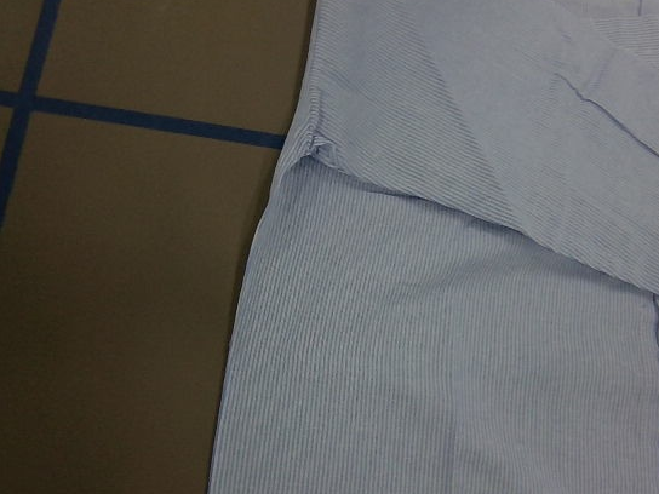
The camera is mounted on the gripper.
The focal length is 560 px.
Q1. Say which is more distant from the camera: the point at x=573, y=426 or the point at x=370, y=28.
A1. the point at x=370, y=28

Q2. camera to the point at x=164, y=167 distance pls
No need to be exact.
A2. That's 0.34 m.

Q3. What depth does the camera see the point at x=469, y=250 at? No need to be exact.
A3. I'd say 0.35 m.

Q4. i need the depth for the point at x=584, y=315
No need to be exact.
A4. About 0.35 m from the camera.

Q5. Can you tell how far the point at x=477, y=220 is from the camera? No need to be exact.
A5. Its depth is about 0.35 m.

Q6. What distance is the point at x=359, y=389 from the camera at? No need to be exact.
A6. I'd estimate 0.31 m.

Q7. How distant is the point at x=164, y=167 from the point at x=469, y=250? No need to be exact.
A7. 0.19 m

